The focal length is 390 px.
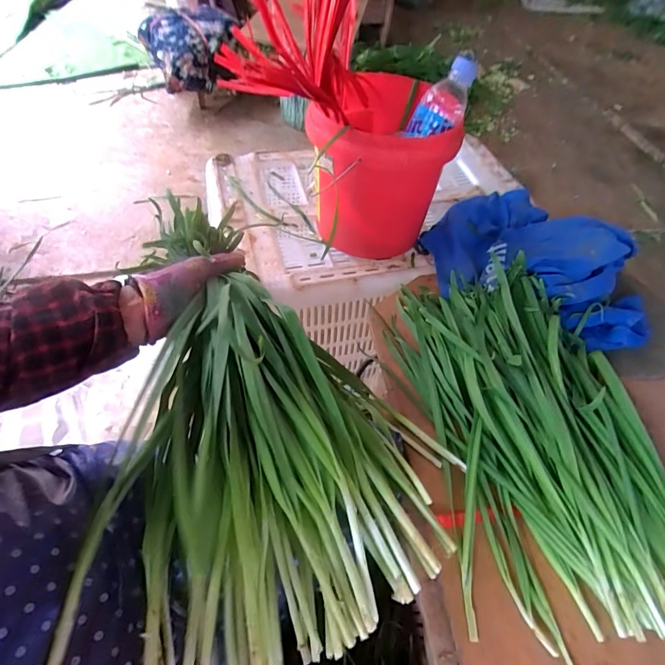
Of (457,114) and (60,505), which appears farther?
(457,114)

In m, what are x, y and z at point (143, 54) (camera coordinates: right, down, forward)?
(-0.872, -1.282, 1.807)

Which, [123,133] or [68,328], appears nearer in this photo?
[68,328]

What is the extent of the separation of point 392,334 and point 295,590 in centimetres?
30.7

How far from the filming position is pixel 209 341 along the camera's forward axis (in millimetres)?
355

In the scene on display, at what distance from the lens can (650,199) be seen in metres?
1.467

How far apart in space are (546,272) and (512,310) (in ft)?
0.324

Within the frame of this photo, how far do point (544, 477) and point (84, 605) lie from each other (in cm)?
37.9

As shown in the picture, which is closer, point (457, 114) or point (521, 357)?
point (521, 357)

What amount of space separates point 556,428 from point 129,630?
0.391 metres

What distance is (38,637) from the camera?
0.777 feet

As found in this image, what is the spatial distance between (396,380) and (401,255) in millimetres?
243

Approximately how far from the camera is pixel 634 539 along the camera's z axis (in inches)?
12.58

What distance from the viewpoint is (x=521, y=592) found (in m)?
0.343

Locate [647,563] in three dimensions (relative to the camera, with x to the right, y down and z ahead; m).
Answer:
(0.248, 0.182, 0.309)

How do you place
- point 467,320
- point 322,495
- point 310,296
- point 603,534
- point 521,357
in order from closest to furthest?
point 322,495 < point 603,534 < point 521,357 < point 467,320 < point 310,296

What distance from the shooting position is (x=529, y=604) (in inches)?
13.32

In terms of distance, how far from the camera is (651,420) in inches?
18.48

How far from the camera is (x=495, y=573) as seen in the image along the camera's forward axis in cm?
35.1

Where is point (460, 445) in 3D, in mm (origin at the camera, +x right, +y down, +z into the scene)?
(133, 118, 409)

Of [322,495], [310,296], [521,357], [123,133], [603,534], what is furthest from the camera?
[123,133]

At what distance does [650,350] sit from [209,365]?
56.1 centimetres

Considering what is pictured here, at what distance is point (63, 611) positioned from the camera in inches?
9.88
